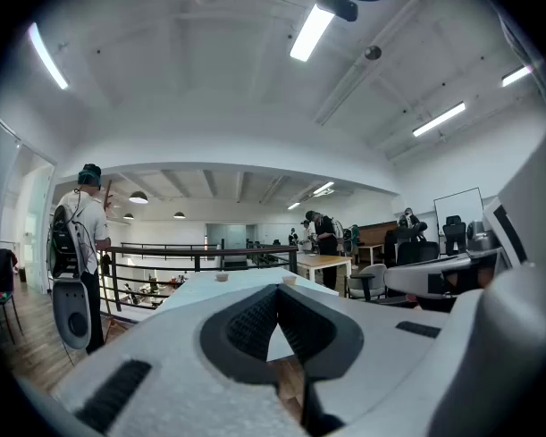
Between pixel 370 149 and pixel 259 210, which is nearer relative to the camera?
pixel 370 149

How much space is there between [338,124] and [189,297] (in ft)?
11.841

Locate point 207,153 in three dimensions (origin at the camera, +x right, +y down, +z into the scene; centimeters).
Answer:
(-88.4, -88.5, 164.1)

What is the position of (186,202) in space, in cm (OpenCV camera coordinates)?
(-386.7, -72.4, 546.9)

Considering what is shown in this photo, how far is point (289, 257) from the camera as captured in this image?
1925mm

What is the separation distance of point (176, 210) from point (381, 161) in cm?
761.9

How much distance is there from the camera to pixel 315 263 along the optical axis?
5.940 feet

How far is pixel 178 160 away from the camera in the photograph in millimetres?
1508

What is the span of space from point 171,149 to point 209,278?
1.754m

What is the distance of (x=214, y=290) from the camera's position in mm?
810

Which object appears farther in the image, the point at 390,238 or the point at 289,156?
the point at 390,238

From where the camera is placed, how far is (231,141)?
177.6cm

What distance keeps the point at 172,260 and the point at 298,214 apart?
20.811 feet

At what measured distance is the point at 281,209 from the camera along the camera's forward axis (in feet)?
20.947

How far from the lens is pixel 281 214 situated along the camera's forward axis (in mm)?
6324

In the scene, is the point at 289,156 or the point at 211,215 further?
the point at 211,215

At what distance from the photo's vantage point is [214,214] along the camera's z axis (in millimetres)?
5705
